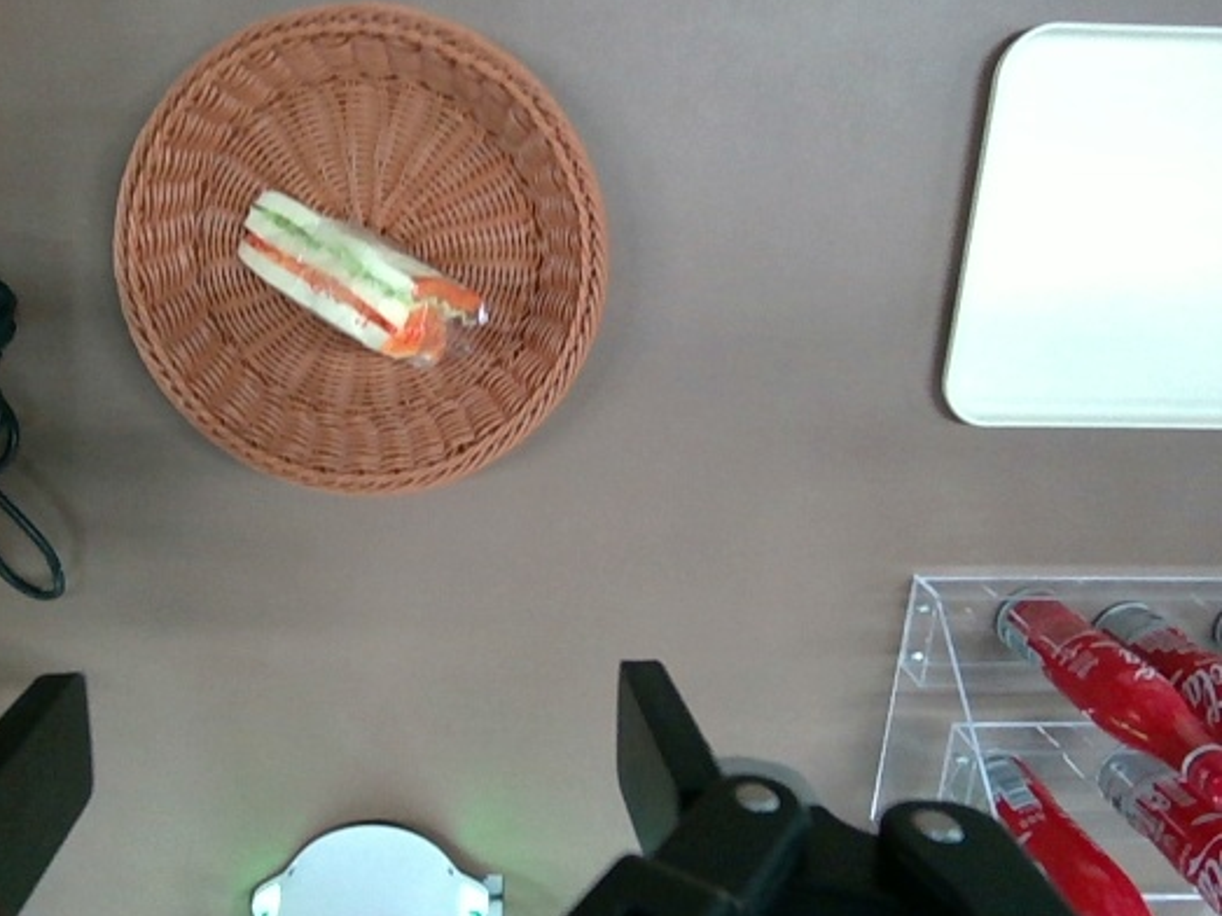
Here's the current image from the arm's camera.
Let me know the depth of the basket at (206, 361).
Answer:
about 0.581 meters
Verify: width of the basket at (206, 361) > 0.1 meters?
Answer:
yes
